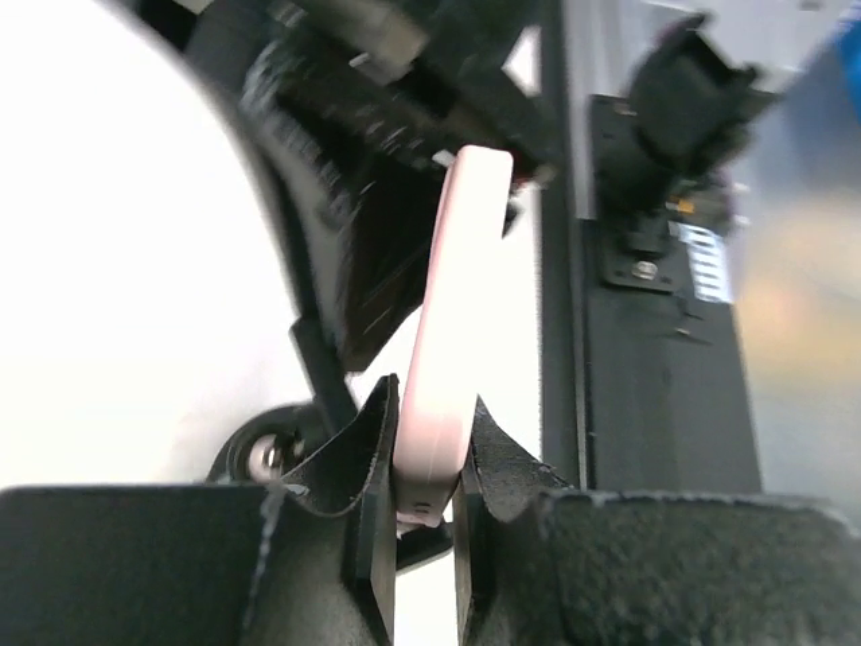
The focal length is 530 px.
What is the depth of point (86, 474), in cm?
30.9
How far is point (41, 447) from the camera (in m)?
0.310
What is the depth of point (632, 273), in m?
0.393
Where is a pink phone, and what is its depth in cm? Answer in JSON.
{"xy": [440, 390], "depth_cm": 9.3}
